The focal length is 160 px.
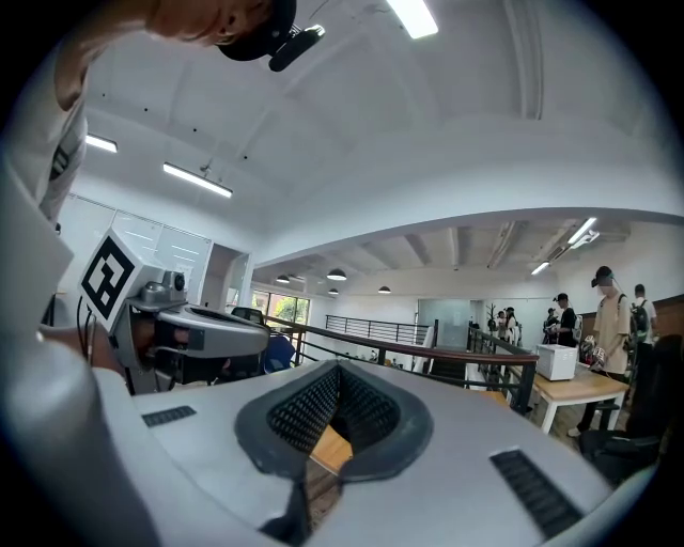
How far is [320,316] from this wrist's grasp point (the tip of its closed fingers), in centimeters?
754.6

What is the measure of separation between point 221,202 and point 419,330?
305.69 inches

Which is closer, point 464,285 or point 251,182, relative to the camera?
point 251,182

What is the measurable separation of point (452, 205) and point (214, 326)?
5.626 feet

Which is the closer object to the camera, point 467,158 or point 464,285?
point 467,158

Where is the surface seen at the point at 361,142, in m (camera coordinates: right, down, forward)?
(0.316, -2.151, 2.052)

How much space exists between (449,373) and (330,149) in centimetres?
689.4

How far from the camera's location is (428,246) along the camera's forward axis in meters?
4.602

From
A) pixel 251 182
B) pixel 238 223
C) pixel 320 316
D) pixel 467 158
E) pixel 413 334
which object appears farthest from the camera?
pixel 320 316

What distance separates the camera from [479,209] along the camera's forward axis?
1050 millimetres

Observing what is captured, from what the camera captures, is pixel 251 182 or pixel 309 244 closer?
pixel 309 244

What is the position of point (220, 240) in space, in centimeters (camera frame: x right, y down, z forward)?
(-260.5, -85.8, 295.7)

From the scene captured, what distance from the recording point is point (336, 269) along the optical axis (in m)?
4.084

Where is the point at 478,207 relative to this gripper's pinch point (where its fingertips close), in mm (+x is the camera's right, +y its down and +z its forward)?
(1168, -672, 952)

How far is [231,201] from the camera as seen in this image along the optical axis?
3061 millimetres

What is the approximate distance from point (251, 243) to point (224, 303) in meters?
2.044

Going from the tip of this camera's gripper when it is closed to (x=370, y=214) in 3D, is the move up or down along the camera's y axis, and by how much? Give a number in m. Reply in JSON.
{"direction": "up", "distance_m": 0.822}

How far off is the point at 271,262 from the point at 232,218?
1.469 m

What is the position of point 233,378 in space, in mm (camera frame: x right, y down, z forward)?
(-1024, 932, 1222)

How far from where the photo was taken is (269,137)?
1919 mm

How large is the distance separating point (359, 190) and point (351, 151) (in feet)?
3.118

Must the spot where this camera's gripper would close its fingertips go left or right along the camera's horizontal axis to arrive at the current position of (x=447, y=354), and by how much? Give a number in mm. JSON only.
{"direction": "right", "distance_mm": 829}

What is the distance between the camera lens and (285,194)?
3208 millimetres

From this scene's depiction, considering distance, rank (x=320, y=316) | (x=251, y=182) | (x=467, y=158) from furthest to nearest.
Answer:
(x=320, y=316)
(x=251, y=182)
(x=467, y=158)

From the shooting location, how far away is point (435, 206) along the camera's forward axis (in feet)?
4.307

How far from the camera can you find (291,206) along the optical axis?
122.61 inches

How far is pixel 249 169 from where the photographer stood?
2.471 m
